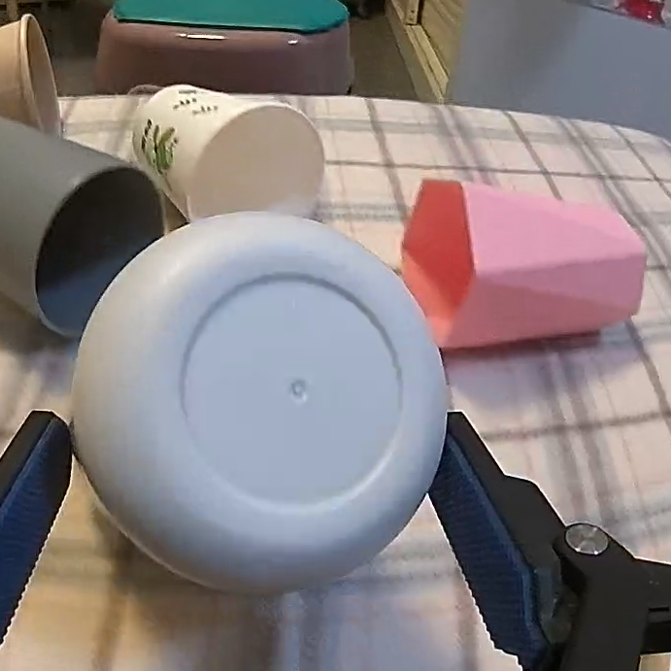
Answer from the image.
If someone blew on the grey cup seen at (36, 218) from the side facing away from the middle of the photo, which way would it drift in the image, right or left? right
Suppose you skip the pale blue-white cup seen at (264, 402) except when it is nearer the camera than the pink faceted cup seen at (526, 266). Do you skip the pale blue-white cup seen at (264, 402)? no
In a swap of the grey cup seen at (36, 218) and the pink faceted cup seen at (526, 266), is the pink faceted cup seen at (526, 266)'s trip across the image toward the left or right? left
